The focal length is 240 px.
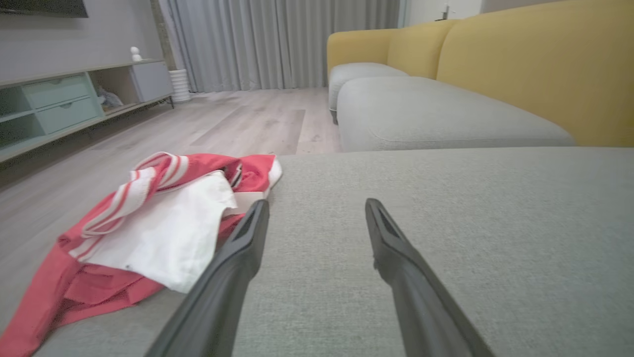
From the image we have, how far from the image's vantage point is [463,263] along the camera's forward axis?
20.7cm

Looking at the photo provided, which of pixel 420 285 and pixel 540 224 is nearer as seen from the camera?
pixel 420 285

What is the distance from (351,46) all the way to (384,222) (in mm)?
3026

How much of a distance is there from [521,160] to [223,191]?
0.438 metres

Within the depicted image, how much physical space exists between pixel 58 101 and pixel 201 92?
225.3 cm

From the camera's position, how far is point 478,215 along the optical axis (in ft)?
0.838

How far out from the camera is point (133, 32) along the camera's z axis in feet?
7.940

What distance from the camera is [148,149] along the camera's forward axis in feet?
5.218

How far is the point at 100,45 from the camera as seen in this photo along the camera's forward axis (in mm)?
2058

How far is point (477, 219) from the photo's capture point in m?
0.250

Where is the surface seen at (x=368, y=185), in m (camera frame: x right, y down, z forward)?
(0.068, -0.004, 0.323)

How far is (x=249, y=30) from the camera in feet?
10.538

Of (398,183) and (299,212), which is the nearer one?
(299,212)

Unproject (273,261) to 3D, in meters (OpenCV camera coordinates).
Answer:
(-0.040, 0.067, 0.223)

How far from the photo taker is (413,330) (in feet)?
0.202

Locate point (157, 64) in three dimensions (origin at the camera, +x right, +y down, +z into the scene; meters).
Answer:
(-1.590, -1.236, 2.342)

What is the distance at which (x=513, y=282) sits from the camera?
18.8 cm

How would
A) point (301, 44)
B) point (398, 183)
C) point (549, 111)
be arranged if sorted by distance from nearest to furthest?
point (398, 183) < point (549, 111) < point (301, 44)

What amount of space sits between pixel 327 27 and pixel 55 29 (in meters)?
2.762

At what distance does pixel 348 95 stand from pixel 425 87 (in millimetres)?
350

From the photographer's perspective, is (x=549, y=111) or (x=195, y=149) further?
(x=195, y=149)

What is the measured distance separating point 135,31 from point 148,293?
11.040 feet

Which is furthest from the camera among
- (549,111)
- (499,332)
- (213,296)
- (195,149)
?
(195,149)
